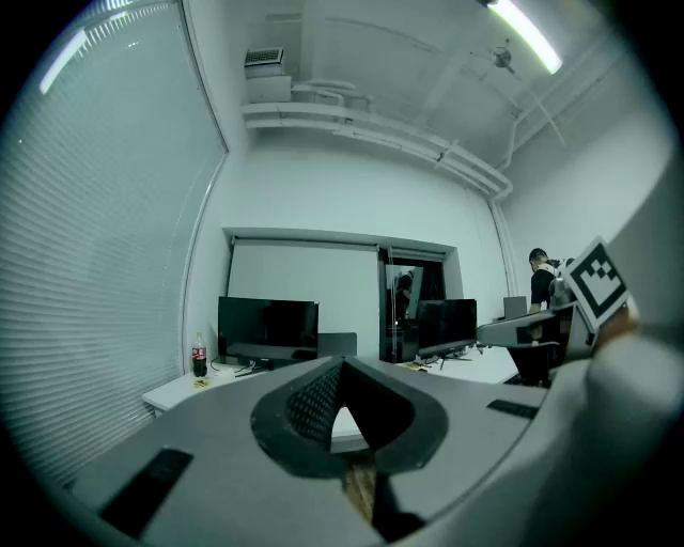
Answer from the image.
As far as I can tell, the surface at x=422, y=261 is 1.67m from the camera.
The depth of the surface at x=216, y=169 is 0.96m.
The surface at x=307, y=231 sits 1.28m from the camera.
From the camera's viewpoint, the closer of the surface at x=316, y=295 and the surface at x=200, y=347 is the surface at x=200, y=347.
The surface at x=453, y=163 appears at a camera distance of 1.55m.
